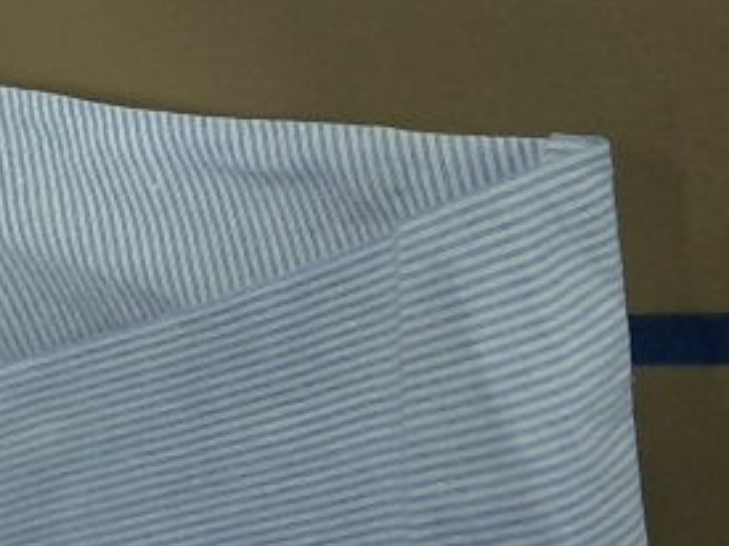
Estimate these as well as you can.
In the actual world, the spot at pixel (43, 192) is how far from the spot at pixel (115, 467)?
A: 33 cm
B: 19 cm
C: 7 cm
D: 11 cm
Answer:
C
Let me know the depth of the spot at pixel (714, 332).
A: 45 cm
B: 12 cm
C: 6 cm
D: 24 cm
Answer:
D
Range to the spot at pixel (6, 436)?
A: 15 cm
B: 29 cm
Answer:
B
Seen from the camera, which is farther off, the spot at pixel (115, 467) or the spot at pixel (629, 247)?
A: the spot at pixel (629, 247)
B: the spot at pixel (115, 467)
Answer:
B
Depth estimate for the spot at pixel (1, 396), please.
A: 19 cm
B: 28 cm
Answer:
B
From this vantage point, how far off is the spot at pixel (43, 192)?
A: 102 cm
B: 27 cm
C: 65 cm
D: 42 cm
Answer:
B
Depth of the spot at pixel (125, 311) from the viewer?
A: 55 cm
B: 27 cm
Answer:
B
